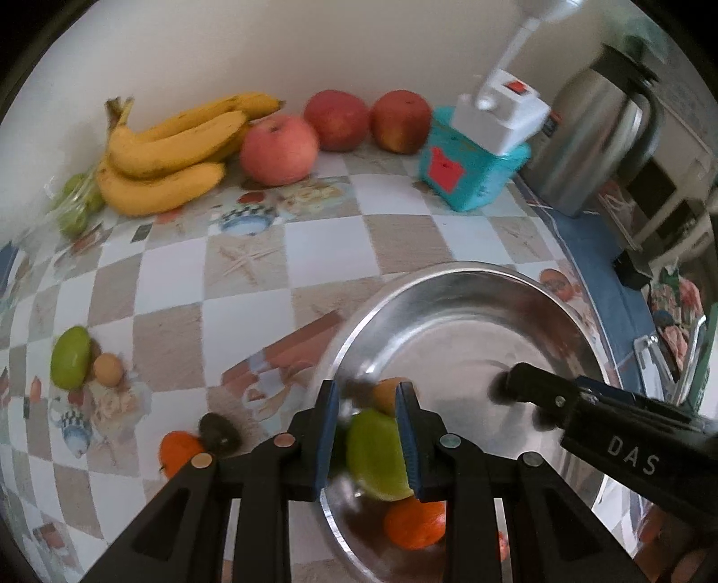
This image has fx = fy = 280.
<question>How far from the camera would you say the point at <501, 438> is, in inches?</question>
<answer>About 6.3 in.</answer>
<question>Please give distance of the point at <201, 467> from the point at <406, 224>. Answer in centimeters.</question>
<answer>The distance is about 22.0 cm.</answer>
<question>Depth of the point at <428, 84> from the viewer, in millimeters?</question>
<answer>Around 267 mm.</answer>
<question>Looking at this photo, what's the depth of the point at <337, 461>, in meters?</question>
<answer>Estimated at 0.131 m.</answer>
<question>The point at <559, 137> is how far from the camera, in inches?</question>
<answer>Approximately 8.8 in.</answer>
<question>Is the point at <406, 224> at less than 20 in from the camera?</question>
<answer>Yep.</answer>
